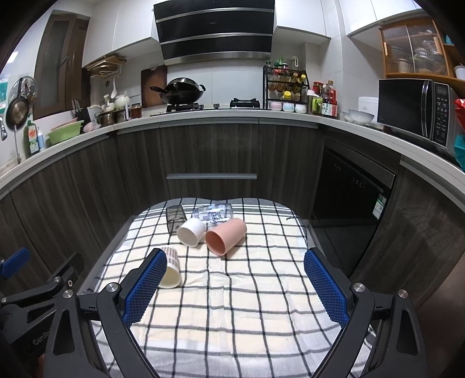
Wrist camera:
<question>Where is the black-and-white checked cloth at x=246, y=313 vertically in the frame compared to the pink cup at x=223, y=236, up or down?</question>
<answer>Down</answer>
<question>Compared with the black-and-white checked cloth at x=246, y=313, is the white cup at x=191, y=233 closer to the camera or farther from it?</question>
<answer>Farther</answer>
<question>On screen, relative to the white cup at x=191, y=233, is the black-and-white checked cloth at x=246, y=313 up or down?</question>
<answer>Down</answer>
<question>Is the pink cup at x=223, y=236 under 3 cm wide? (Y/N)</question>
<answer>N</answer>
